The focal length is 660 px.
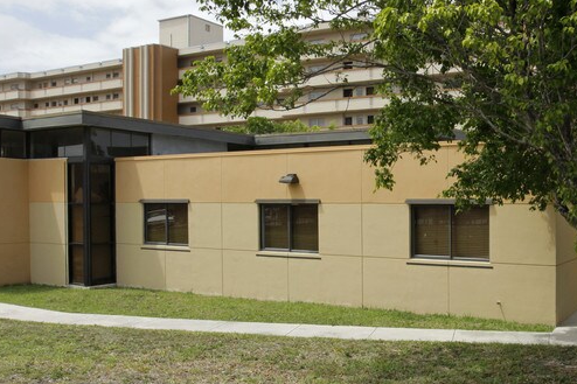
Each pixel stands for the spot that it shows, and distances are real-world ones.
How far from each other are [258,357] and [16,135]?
47.4 feet

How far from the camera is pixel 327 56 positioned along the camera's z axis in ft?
31.6

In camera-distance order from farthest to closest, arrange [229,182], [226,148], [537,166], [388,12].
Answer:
[226,148], [229,182], [537,166], [388,12]

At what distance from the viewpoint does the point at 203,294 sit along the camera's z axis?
58.1 feet

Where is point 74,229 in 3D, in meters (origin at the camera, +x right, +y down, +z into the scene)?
(-6.06, 1.10, 20.13)

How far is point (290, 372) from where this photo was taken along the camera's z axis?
9.31 m

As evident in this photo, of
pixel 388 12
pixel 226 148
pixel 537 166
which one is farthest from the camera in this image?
pixel 226 148

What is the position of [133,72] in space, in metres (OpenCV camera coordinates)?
(-12.37, -9.75, 56.89)

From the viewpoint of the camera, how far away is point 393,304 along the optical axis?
14.4 metres

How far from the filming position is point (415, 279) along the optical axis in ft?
46.2

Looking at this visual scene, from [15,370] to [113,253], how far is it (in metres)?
10.6

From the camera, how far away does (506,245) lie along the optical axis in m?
12.9

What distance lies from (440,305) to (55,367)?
7.57 metres

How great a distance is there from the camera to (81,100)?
67091 mm

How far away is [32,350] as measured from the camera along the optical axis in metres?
11.2

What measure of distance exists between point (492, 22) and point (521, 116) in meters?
1.60

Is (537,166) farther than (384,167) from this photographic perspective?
No

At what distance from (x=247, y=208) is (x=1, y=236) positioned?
843cm

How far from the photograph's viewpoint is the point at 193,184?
18213mm

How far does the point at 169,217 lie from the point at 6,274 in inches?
227

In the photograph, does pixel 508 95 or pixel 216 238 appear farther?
pixel 216 238

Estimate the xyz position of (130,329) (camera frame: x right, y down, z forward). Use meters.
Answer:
(-2.94, 2.64, 13.07)
